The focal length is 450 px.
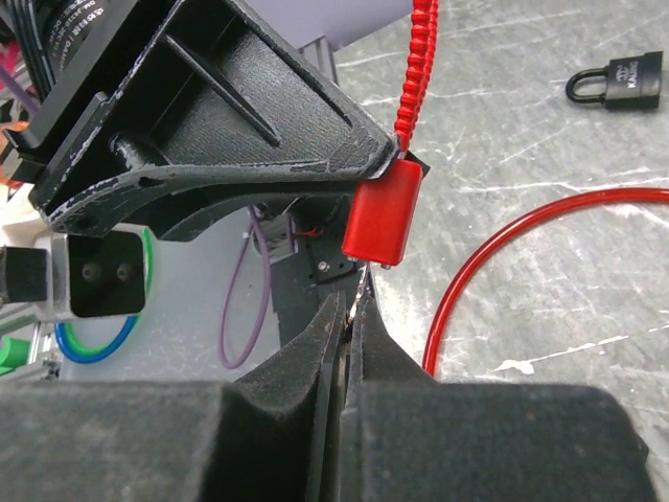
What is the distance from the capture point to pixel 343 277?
52.2cm

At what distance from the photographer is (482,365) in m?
0.418

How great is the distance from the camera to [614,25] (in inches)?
18.90

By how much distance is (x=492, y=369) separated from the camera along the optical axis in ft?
1.352

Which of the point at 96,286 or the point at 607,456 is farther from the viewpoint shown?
the point at 96,286

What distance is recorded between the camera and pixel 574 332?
39.0 centimetres

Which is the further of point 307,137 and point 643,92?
point 643,92

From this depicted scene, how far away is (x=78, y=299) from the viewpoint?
0.203 m

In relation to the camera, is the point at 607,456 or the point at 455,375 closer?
the point at 607,456

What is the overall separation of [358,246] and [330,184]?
0.131ft

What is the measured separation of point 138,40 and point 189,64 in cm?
2.5

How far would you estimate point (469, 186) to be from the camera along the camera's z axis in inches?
19.39

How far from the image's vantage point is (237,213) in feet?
2.103

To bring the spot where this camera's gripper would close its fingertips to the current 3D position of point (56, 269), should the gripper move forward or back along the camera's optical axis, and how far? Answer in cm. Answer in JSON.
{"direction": "forward", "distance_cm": 5.2}

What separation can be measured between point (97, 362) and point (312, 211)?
1.273 ft

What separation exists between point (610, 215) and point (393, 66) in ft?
1.151

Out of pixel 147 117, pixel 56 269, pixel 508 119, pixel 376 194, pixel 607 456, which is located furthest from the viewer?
pixel 508 119

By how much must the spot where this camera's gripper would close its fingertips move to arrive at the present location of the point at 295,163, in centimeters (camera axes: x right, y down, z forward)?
(-1.7, -4.4, -1.5)

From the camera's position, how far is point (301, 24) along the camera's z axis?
2.228ft

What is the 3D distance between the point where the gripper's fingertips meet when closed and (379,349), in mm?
54

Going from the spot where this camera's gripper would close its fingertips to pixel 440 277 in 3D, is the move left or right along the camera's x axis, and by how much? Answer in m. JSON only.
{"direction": "right", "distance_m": 0.106}

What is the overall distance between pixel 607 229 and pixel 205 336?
0.475m

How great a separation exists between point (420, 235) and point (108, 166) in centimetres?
38.0

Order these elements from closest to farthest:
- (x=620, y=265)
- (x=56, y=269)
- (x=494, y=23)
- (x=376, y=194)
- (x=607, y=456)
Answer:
(x=607, y=456)
(x=376, y=194)
(x=56, y=269)
(x=620, y=265)
(x=494, y=23)

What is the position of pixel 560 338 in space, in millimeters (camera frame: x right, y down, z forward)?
(204, 79, 394)

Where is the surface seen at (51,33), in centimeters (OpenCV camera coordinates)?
(-10.6, -8.2, 17.7)

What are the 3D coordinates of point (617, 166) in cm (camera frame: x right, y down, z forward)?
(27.8, -8.3, 42.3)
